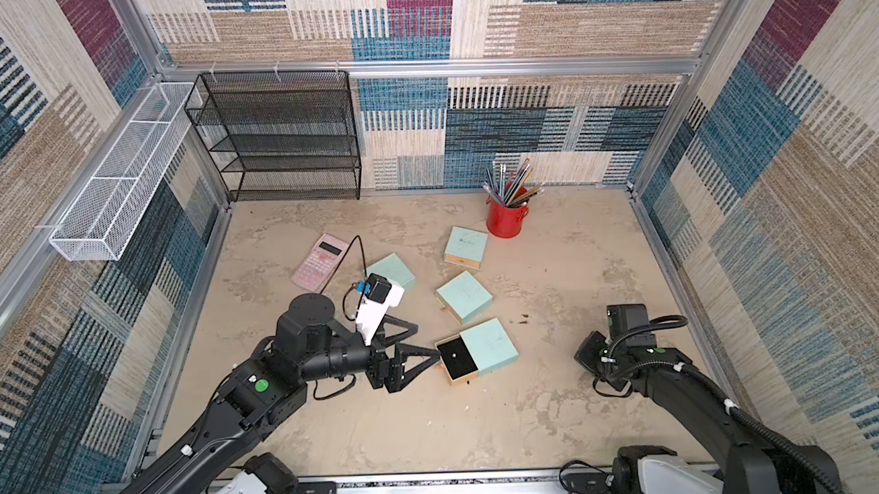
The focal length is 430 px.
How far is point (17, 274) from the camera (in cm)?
59.0
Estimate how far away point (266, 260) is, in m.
1.091
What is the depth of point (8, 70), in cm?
60.5
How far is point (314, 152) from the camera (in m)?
1.169
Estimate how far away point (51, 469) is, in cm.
66.9
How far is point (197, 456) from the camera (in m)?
0.461
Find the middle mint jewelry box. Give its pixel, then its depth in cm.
(463, 297), 97.6 cm
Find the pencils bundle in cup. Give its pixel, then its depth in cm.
(511, 191), 109.0 cm
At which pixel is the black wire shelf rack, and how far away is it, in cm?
(281, 132), 110.8 cm
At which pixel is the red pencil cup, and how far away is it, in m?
(504, 221), 1.112 m
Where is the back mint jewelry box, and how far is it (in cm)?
(464, 247), 107.3 cm
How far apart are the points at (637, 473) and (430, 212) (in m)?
0.744
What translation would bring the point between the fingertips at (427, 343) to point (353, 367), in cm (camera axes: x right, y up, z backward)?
-10.3, -1.5, 6.8
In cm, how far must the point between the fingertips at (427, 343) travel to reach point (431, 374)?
26.8
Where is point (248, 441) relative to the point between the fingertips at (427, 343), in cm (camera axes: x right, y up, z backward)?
-20.5, -6.5, 17.6
